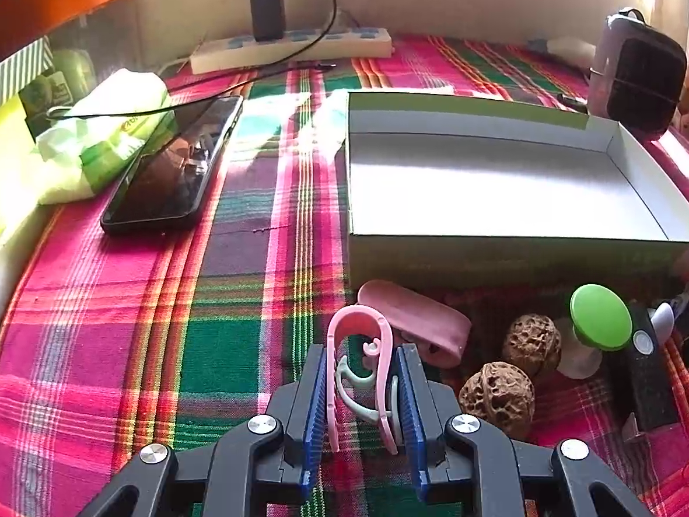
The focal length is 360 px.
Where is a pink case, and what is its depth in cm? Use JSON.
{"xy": [421, 321], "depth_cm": 13.4}
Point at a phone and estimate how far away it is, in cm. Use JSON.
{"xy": [162, 189], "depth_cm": 20.6}
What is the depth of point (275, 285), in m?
0.170
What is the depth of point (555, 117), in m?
0.242
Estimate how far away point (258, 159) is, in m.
0.238
